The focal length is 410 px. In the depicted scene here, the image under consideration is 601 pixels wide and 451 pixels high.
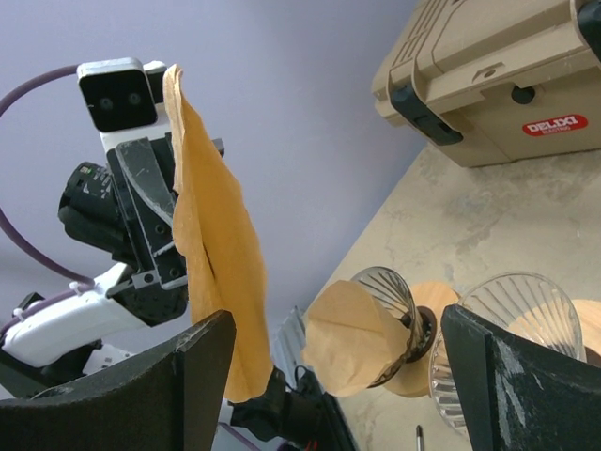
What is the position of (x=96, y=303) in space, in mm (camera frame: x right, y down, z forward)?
(-214, 82, 448)

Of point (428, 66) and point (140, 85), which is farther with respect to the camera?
point (428, 66)

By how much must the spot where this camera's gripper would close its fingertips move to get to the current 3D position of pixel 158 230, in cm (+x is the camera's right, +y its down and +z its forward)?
(-10.6, -2.5, 13.4)

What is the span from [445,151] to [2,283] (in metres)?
0.753

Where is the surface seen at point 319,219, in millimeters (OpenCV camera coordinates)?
(41, -12, 842)

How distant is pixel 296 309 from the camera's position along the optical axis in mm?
869

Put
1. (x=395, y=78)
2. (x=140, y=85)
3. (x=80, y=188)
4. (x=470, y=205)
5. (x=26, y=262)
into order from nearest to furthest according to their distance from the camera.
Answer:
(x=140, y=85) < (x=80, y=188) < (x=395, y=78) < (x=470, y=205) < (x=26, y=262)

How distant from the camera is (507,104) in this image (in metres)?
0.452

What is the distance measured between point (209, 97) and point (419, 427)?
60.6 cm

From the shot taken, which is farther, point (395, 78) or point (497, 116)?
point (395, 78)

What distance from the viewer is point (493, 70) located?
40.4 centimetres

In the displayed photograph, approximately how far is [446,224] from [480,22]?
29.8cm

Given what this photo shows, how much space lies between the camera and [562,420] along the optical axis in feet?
0.204

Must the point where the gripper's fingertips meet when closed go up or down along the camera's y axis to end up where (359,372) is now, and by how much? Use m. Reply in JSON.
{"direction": "down", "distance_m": 0.095}

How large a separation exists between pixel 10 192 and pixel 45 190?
46 mm

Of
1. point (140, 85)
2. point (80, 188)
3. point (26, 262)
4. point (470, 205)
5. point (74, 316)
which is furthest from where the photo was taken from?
point (26, 262)

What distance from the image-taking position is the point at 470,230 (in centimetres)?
56.3

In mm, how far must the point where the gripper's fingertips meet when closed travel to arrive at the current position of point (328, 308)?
229

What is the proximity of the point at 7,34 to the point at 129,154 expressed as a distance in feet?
1.732

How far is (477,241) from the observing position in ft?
1.777

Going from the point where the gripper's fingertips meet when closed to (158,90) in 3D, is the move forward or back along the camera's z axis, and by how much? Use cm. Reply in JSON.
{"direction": "forward", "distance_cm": 15.3}

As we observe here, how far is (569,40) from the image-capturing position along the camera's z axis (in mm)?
328

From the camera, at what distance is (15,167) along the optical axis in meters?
0.668

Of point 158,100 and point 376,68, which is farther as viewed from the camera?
point 376,68

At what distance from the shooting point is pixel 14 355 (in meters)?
0.458

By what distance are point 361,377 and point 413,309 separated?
0.237ft

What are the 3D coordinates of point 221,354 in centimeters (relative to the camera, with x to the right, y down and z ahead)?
(-2.3, 3.9, 12.4)
